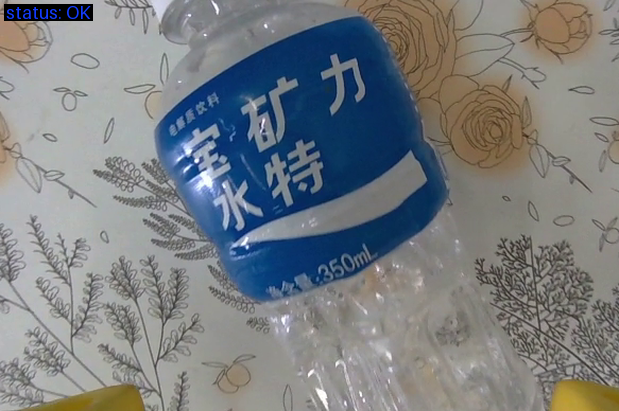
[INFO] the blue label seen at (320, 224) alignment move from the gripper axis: left by 0.6 cm; up by 4.1 cm
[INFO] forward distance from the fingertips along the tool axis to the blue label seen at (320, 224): 0.6 cm
